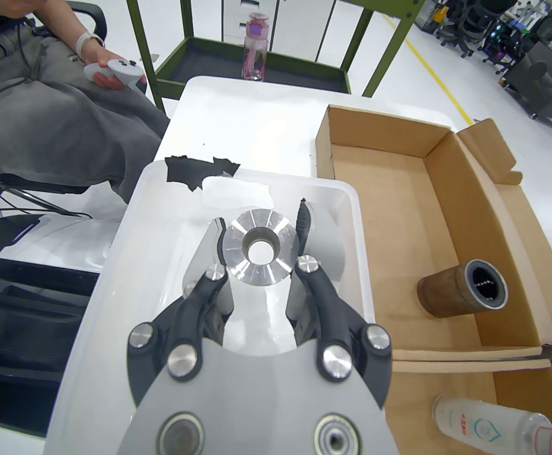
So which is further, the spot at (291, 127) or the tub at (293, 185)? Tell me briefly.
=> The spot at (291, 127).
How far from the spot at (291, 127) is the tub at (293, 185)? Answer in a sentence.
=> The distance is about 22.6 cm.
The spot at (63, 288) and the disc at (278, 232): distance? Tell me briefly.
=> Somewhere around 69.2 cm.
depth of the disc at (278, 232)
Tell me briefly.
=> About 11.3 cm from the camera.
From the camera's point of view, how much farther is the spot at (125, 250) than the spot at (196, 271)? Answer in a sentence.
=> The spot at (125, 250) is 6.1 cm farther back.
